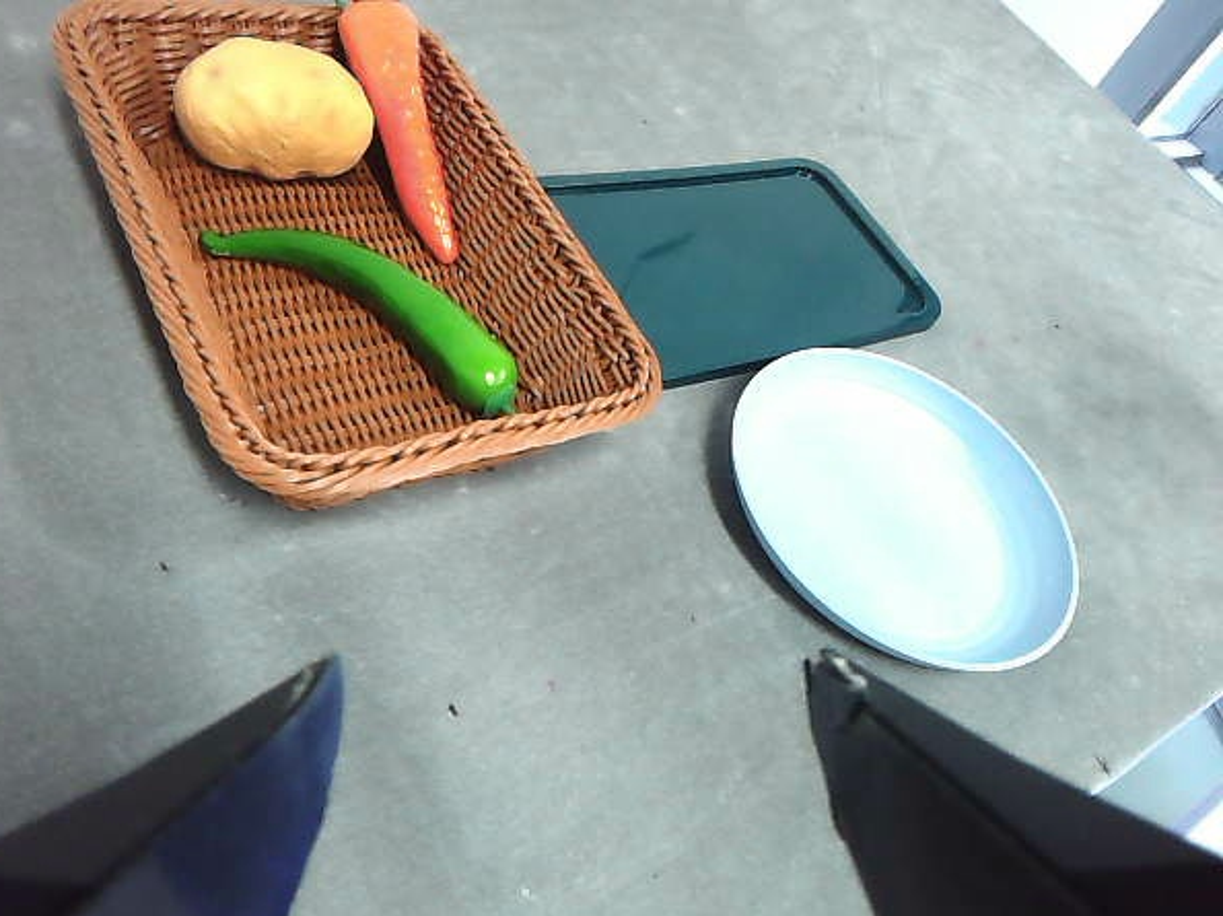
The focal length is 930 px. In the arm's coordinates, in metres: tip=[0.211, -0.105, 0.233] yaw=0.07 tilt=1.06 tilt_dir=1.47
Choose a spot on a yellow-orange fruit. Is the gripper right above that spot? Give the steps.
Yellow-orange fruit: pixel (272, 112)
Spot straight below the gripper: below the picture
Error right in the picture ~ -0.104 m
Error up in the picture ~ 0.351 m
Picture right, in the arm's axes = (cos(yaw), sin(yaw)) = (cos(0.07), sin(0.07)) = (0.998, 0.070)
Picture up, in the arm's axes = (-sin(yaw), cos(yaw)) = (-0.070, 0.998)
Move = error right * picture right + error up * picture up = -0.104 * (0.998, 0.070) + 0.351 * (-0.070, 0.998) = (-0.128, 0.343) m
Target = tip + move = (0.211, -0.105) + (-0.128, 0.343) = (0.083, 0.238) m
Length of the move = sqrt((-0.128)**2 + 0.343**2) = 0.366 m
Lined up (within 0.02 m)? 0.366 >= 0.02, so no
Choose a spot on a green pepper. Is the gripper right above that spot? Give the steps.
Green pepper: pixel (377, 301)
Spot straight below the gripper: below the picture
Error right in the picture ~ -0.042 m
Error up in the picture ~ 0.279 m
Picture right, in the arm's axes = (cos(yaw), sin(yaw)) = (cos(0.07), sin(0.07)) = (0.998, 0.070)
Picture up, in the arm's axes = (-sin(yaw), cos(yaw)) = (-0.070, 0.998)
Move = error right * picture right + error up * picture up = -0.042 * (0.998, 0.070) + 0.279 * (-0.070, 0.998) = (-0.061, 0.276) m
Target = tip + move = (0.211, -0.105) + (-0.061, 0.276) = (0.150, 0.171) m
Length of the move = sqrt((-0.061)**2 + 0.276**2) = 0.283 m
Lined up (within 0.02 m)? 0.283 >= 0.02, so no
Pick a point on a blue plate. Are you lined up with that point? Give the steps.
Blue plate: pixel (909, 507)
Spot straight below the gripper: below the picture
Error right in the picture ~ 0.256 m
Error up in the picture ~ 0.255 m
Picture right, in the arm's axes = (cos(yaw), sin(yaw)) = (cos(0.07), sin(0.07)) = (0.998, 0.070)
Picture up, in the arm's axes = (-sin(yaw), cos(yaw)) = (-0.070, 0.998)
Move = error right * picture right + error up * picture up = 0.256 * (0.998, 0.070) + 0.255 * (-0.070, 0.998) = (0.238, 0.272) m
Target = tip + move = (0.211, -0.105) + (0.238, 0.272) = (0.449, 0.167) m
Length of the move = sqrt(0.238**2 + 0.272**2) = 0.361 m
Lined up (within 0.02 m)? 0.361 >= 0.02, so no
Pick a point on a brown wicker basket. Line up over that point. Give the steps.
Brown wicker basket: pixel (583, 309)
Spot straight below the gripper: below the picture
Error right in the picture ~ 0.052 m
Error up in the picture ~ 0.282 m
Picture right, in the arm's axes = (cos(yaw), sin(yaw)) = (cos(0.07), sin(0.07)) = (0.998, 0.070)
Picture up, in the arm's axes = (-sin(yaw), cos(yaw)) = (-0.070, 0.998)
Move = error right * picture right + error up * picture up = 0.052 * (0.998, 0.070) + 0.282 * (-0.070, 0.998) = (0.032, 0.285) m
Target = tip + move = (0.211, -0.105) + (0.032, 0.285) = (0.243, 0.180) m
Length of the move = sqrt(0.032**2 + 0.285**2) = 0.287 m
Lined up before moving (within 0.02 m)? 0.287 >= 0.02, so no
